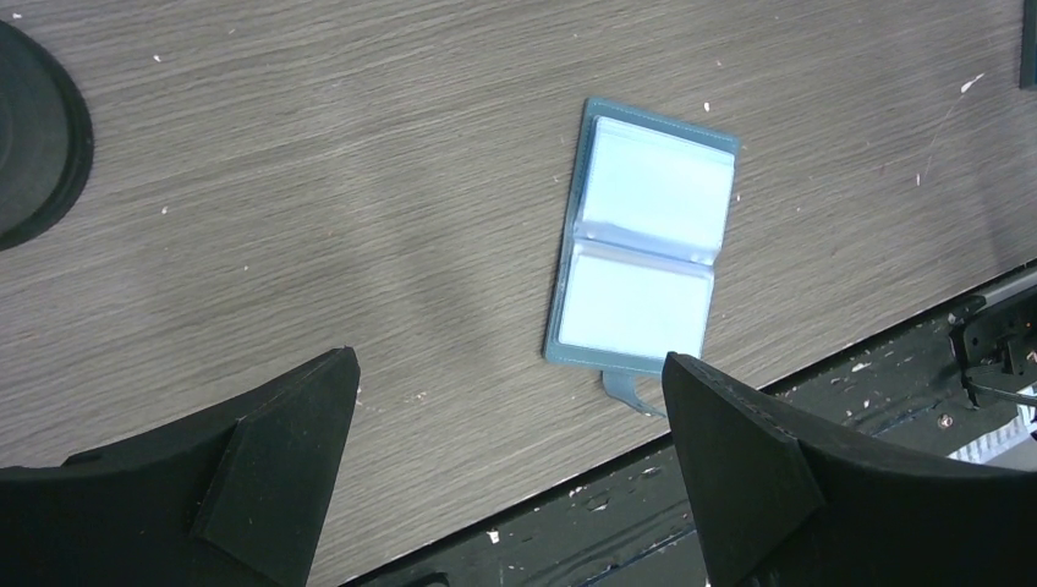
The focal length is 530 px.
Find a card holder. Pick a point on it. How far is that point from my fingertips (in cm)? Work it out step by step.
Where the fingertips would meet: at (506, 360), depth: about 14.9 cm
Card holder: at (653, 174), depth: about 31.2 cm
Forward = object depth - fingertip depth = 31.2 - 14.9 = 16.3 cm
Right of the fingertips: about 8.3 cm
Down from the fingertips: about -9.0 cm
Total distance = sqrt(forward^2 + right^2 + down^2) = sqrt(16.3^2 + 8.3^2 + (-9.0)^2) = 20.4 cm
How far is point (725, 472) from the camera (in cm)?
10.6
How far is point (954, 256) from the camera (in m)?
0.402
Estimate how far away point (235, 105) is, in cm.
26.3
